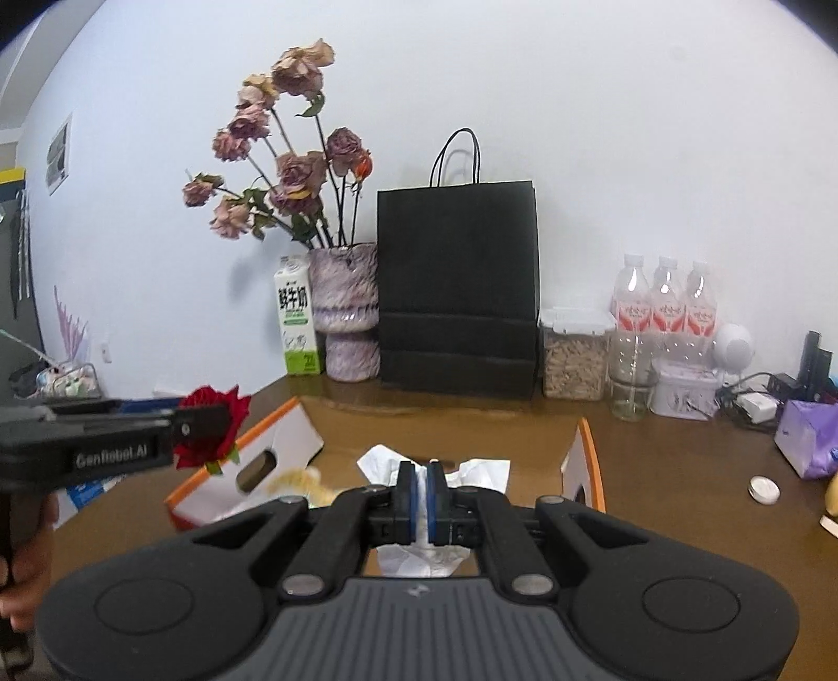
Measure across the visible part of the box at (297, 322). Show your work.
Real span ≈ 23.2 cm
Edges: (288, 255), (305, 374)
Apparent span = √((305 - 288)² + (374 - 255)²) = 120 px
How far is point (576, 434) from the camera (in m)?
0.37
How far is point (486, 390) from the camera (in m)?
0.60
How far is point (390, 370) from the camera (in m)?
0.65
